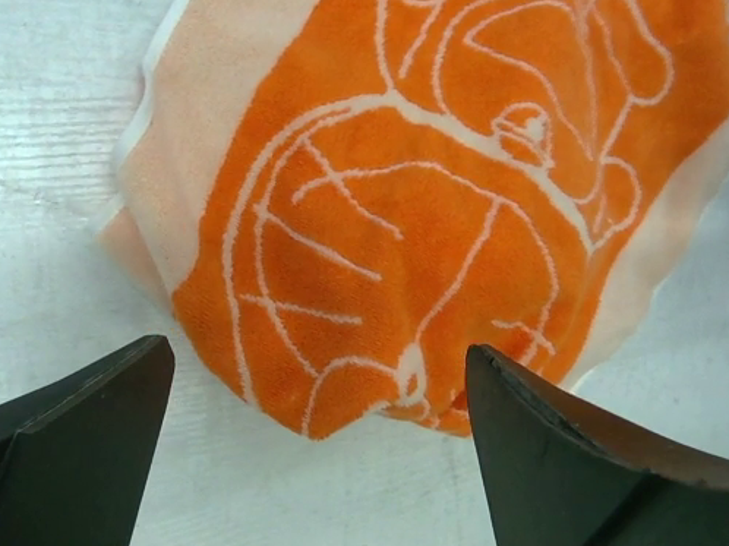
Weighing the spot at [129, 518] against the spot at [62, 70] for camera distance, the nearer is the spot at [129, 518].
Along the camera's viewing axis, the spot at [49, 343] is 0.240 m out.
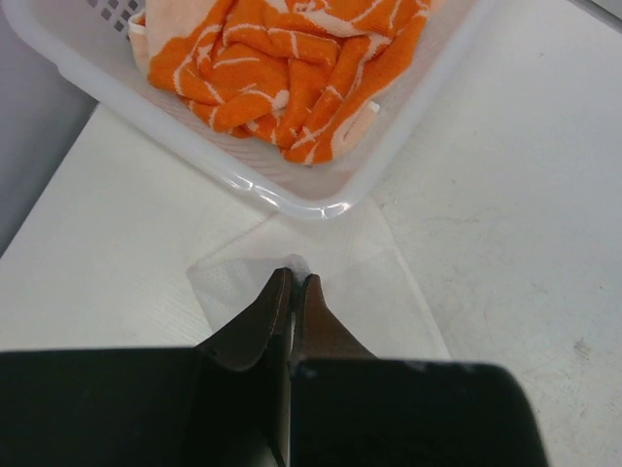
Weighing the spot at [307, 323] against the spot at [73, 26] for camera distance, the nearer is the spot at [307, 323].
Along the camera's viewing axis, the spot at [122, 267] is 0.340 m out.
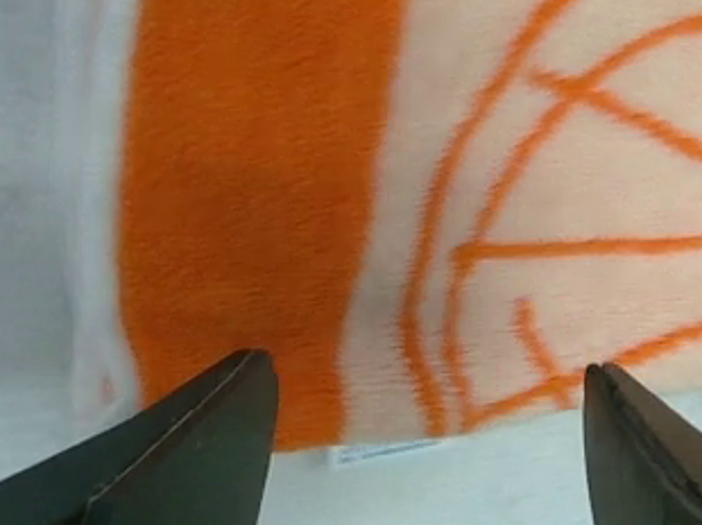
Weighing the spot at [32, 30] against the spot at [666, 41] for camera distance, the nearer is the spot at [32, 30].
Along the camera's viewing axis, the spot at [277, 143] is 0.176 m out.
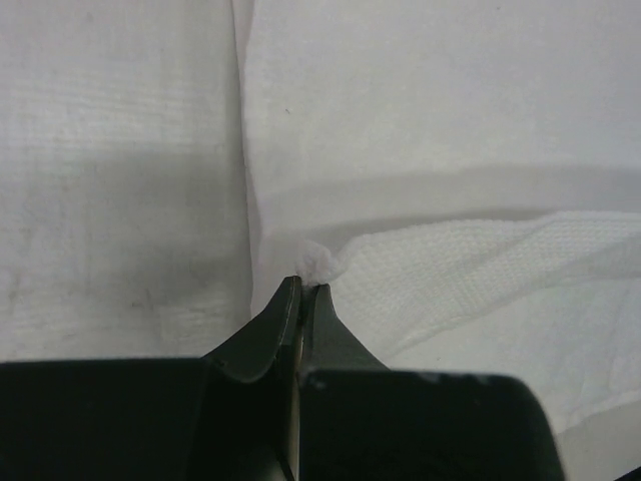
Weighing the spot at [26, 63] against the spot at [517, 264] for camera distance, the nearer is the spot at [26, 63].
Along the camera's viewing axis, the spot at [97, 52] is 0.162 m out.
